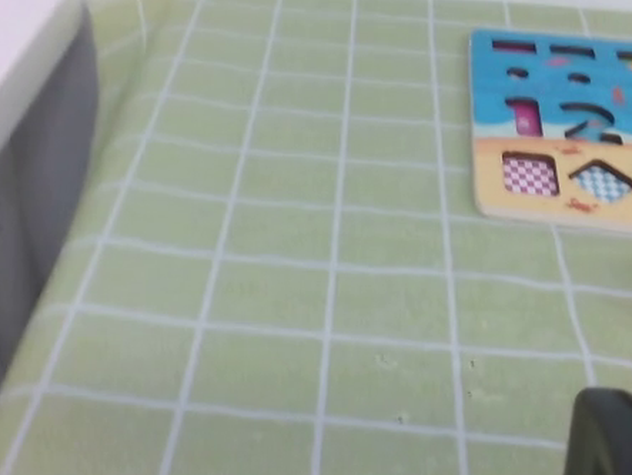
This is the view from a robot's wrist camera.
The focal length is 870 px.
How far is the surface at 164,274 to the surface at 458,325, in mm? Use a full sentence.
Answer: The vector from the surface at 164,274 to the surface at 458,325 has a length of 117 millimeters.
Could you estimate how far the surface at 7,40 is from the camera, in mm? Use a full sentence.
Answer: The camera sees the surface at 7,40 at a depth of 513 millimeters.
Which lies at the greater depth: the surface at 164,274 or the surface at 393,80? Use a full sentence.
Answer: Measured from the camera, the farther of the surface at 164,274 and the surface at 393,80 is the surface at 393,80.
Is the surface at 57,189 or is the surface at 458,325 the farther one from the camera? Use a full sentence.
Answer: Between the surface at 57,189 and the surface at 458,325, the one lying at greater depth is the surface at 57,189.
Could you tell me how far apart the surface at 581,69 and the surface at 393,80 really are, in mm? Use a full sentence.
Answer: The distance separating the surface at 581,69 and the surface at 393,80 is roughly 108 millimeters.
Distance of the surface at 581,69 from the lens, in mm? Use a full sentence.
Answer: The surface at 581,69 lies at roughly 493 millimeters from the camera.
How much is the distance from the surface at 7,40 to the surface at 395,134, in mm? Use a full sentence.
Answer: As the crow flies, the surface at 7,40 to the surface at 395,134 is 243 millimeters.
